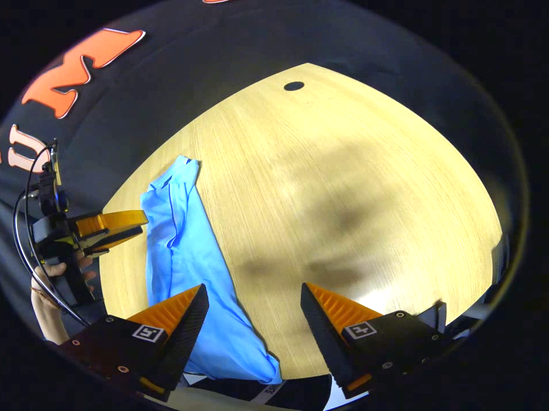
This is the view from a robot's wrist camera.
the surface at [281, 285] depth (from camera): 21 cm
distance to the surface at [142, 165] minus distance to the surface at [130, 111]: 22 cm
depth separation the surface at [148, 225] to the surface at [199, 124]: 11 cm
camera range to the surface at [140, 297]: 30 cm
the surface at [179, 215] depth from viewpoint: 32 cm
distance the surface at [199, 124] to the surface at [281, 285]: 51 cm
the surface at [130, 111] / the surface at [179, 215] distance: 38 cm
